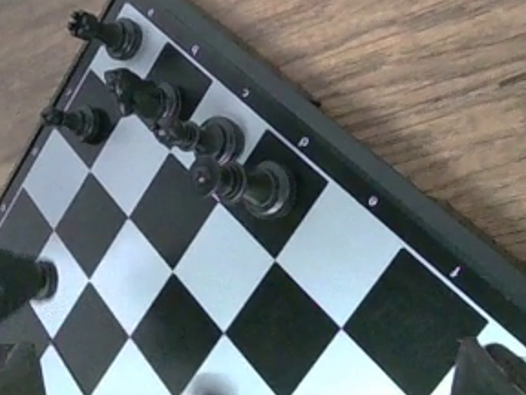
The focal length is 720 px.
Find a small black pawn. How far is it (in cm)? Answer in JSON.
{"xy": [119, 35], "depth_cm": 28.5}
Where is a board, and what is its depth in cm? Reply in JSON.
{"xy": [318, 319], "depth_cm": 21.9}
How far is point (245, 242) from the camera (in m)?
0.241
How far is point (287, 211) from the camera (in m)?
0.232
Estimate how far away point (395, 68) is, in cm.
23.7
